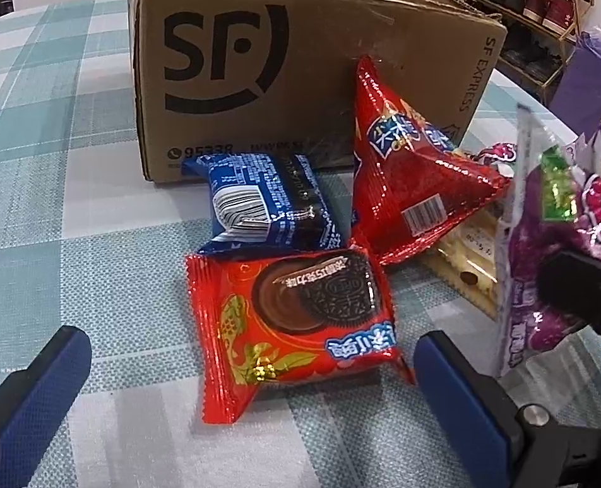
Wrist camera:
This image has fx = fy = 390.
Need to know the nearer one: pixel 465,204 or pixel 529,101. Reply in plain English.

Between pixel 465,204 and pixel 529,101, the one more in the foreground is pixel 465,204.

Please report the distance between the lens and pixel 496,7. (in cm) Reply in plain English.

The scene depth at pixel 496,7 is 154.9 centimetres.

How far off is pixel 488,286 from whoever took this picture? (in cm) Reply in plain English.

The distance from the camera to pixel 488,286 is 19.8 centimetres.

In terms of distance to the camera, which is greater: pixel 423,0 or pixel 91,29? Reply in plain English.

Checking pixel 423,0 against pixel 91,29, the farther from the camera turns out to be pixel 91,29.

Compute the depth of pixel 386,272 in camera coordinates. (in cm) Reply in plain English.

Relative to the camera, pixel 386,272 sits at a depth of 21.3 centimetres.

